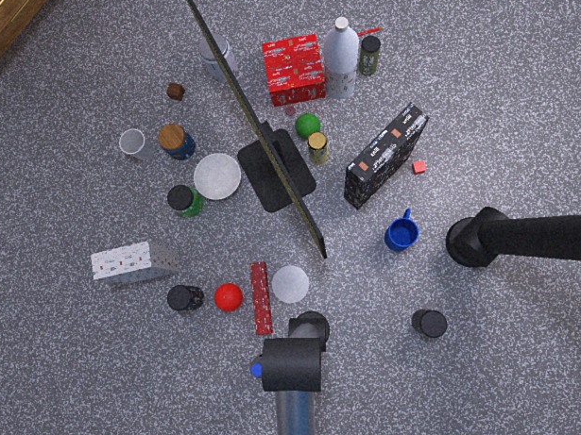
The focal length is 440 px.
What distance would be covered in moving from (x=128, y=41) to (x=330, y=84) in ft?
2.260

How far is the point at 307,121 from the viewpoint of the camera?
1235mm

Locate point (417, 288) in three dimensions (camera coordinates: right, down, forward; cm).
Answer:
(34.5, 19.3, 119.4)

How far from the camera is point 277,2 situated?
4.587ft

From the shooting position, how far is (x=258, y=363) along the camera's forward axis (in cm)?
108.8

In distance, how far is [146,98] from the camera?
1.381m

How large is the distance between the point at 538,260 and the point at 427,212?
1.037ft

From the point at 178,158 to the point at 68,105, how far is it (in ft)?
1.398

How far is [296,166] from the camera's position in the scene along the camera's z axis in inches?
50.43

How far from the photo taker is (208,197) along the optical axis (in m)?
1.263

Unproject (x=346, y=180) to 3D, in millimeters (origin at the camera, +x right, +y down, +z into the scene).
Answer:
(136, -90, 1071)

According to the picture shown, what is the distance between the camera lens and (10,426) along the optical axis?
4.047ft

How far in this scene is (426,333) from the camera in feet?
3.460

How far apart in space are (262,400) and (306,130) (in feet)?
2.462

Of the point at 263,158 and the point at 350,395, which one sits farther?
the point at 263,158

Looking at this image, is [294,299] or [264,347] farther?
[294,299]

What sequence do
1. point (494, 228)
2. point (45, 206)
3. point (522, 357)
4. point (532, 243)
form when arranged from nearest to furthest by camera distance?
point (532, 243)
point (494, 228)
point (522, 357)
point (45, 206)
